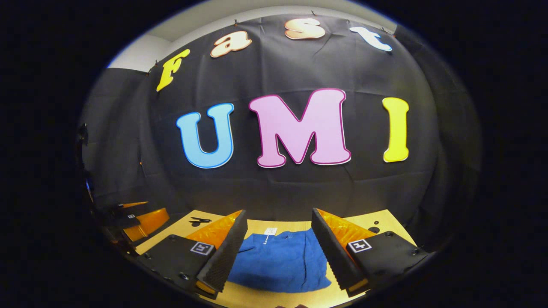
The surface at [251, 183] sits 56 centimetres from the camera.
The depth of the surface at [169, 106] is 54 centimetres.
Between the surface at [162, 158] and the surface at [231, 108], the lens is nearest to the surface at [231, 108].
